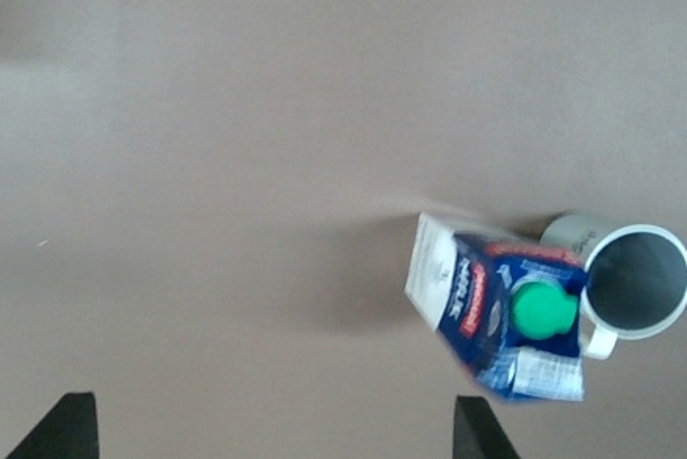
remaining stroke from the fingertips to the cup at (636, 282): 33.3 centimeters.
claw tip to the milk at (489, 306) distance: 23.0 centimeters.
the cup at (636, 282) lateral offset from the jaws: Right: 27.6 centimeters.
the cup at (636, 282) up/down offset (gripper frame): Down: 3.3 centimeters.
